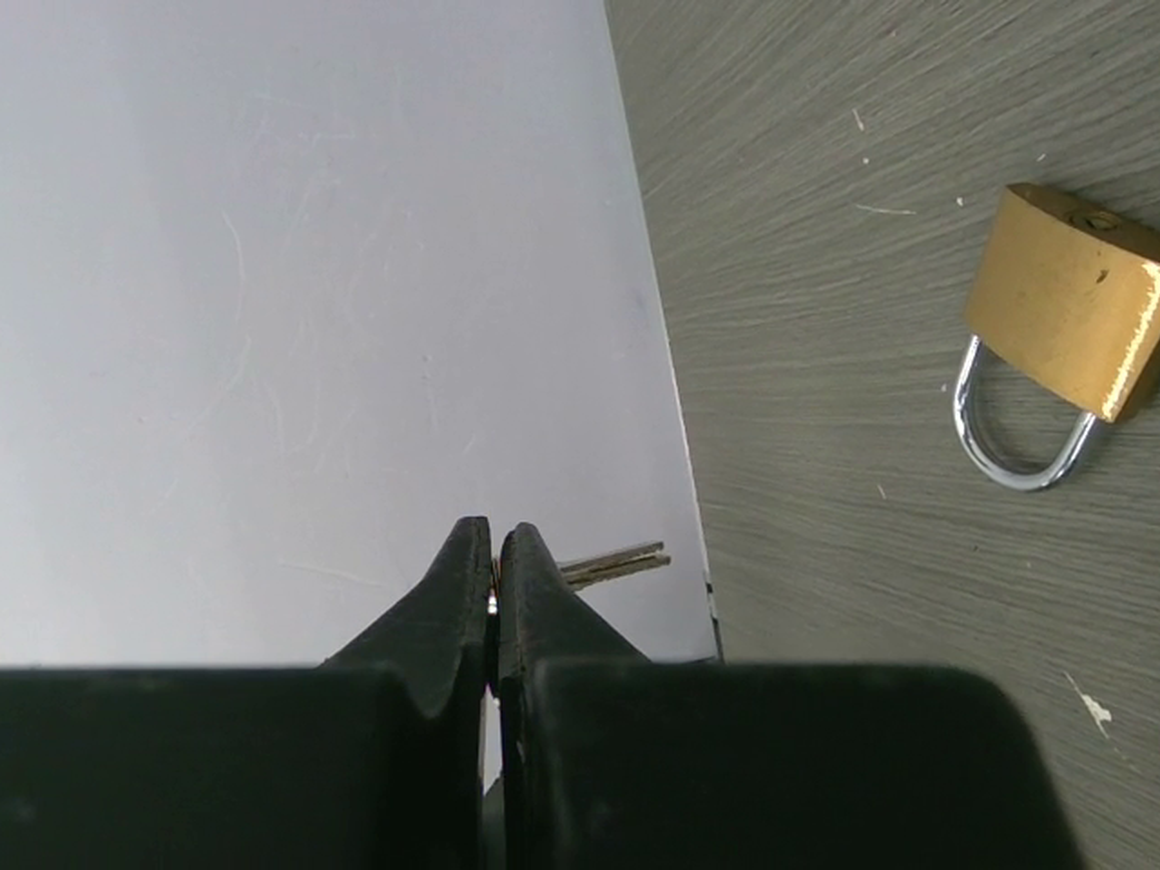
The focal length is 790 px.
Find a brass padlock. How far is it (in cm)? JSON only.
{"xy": [1088, 290], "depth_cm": 22.5}
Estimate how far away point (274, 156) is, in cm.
60.3
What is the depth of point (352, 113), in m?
0.614
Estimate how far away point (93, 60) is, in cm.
57.1
